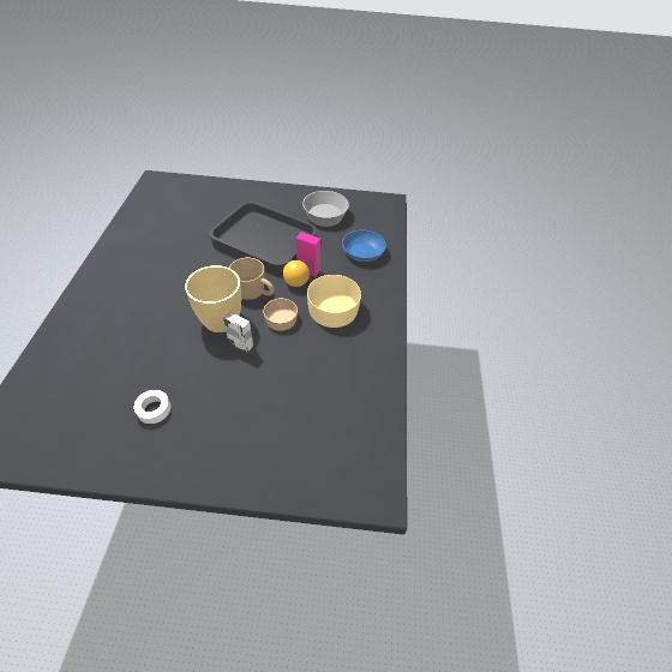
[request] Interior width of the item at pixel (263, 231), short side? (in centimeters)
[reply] 15.4 cm
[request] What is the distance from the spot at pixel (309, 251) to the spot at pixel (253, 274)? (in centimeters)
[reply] 13.2 cm
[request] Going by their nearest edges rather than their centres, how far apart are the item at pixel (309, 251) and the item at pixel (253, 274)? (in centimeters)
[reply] 8.2 cm
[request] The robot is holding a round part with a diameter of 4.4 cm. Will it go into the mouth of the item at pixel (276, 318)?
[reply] yes
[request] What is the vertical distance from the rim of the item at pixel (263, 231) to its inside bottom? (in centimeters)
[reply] 2.4 cm
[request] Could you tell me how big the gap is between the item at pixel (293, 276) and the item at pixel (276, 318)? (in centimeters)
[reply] 4.8 cm
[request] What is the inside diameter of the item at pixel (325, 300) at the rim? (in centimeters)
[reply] 10.6 cm
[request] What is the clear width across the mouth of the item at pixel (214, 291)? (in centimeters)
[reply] 9.3 cm
